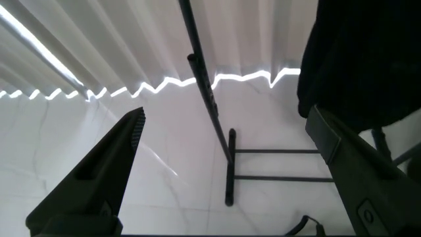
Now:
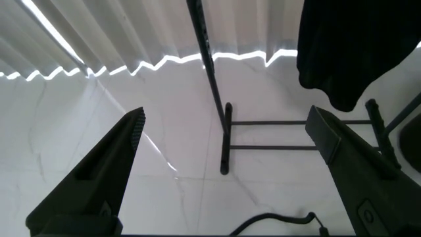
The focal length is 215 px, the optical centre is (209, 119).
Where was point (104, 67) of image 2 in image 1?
[104, 88]
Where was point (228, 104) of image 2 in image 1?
[232, 130]
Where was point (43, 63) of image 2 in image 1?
[42, 84]
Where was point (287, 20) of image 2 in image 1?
[291, 42]
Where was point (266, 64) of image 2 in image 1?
[270, 85]
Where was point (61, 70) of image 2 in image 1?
[60, 91]
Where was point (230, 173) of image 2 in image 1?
[235, 205]
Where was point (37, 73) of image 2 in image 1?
[39, 92]
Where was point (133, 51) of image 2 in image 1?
[133, 74]
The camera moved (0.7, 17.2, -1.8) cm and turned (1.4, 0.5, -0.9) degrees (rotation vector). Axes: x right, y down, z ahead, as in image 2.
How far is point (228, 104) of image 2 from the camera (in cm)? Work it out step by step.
Same point in image 1: (232, 130)
Lens distortion: small
Corrected for the turn = (232, 130) rotated by (-1.4, -0.5, 0.9) degrees = (230, 136)
Shift in y = 136 − 104 = 32 px
Pixels from centre = 136 − 119 = 17 px
Depth = (focal length × move down − pixels from centre × move ahead) ÷ shift = (215 × 17.2 − 17 × (-1.8)) ÷ 32 = (3698 − (-30.6)) ÷ 32 = 3728.6 ÷ 32 = 116.5 cm
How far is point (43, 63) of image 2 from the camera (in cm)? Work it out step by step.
Same point in image 1: (42, 84)
Lens distortion: small
Corrected for the turn = (42, 84) rotated by (-1.4, -0.5, 0.9) degrees = (40, 87)
Shift in y = 87 − 63 = 24 px
Pixels from centre = 87 − 119 = -32 px
Depth = (focal length × move down − pixels from centre × move ahead) ÷ shift = (215 × 17.2 − (-32) × (-1.8)) ÷ 24 = (3698 − 57.6) ÷ 24 = 3640.4 ÷ 24 = 151.7 cm
